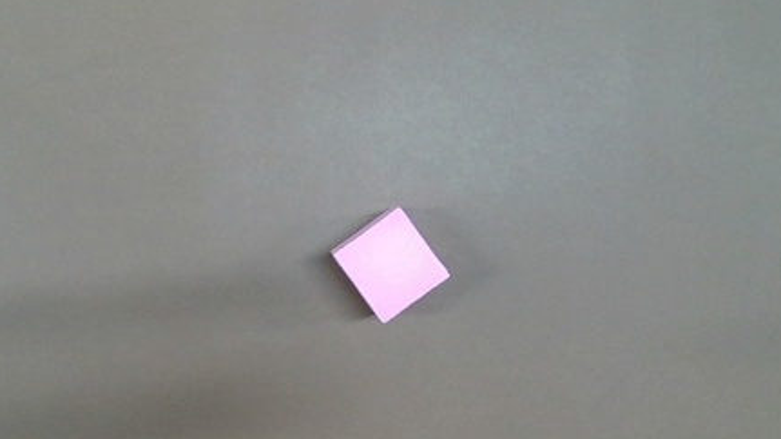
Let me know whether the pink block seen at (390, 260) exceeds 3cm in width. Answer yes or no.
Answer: yes
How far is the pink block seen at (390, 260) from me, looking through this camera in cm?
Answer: 50.2cm
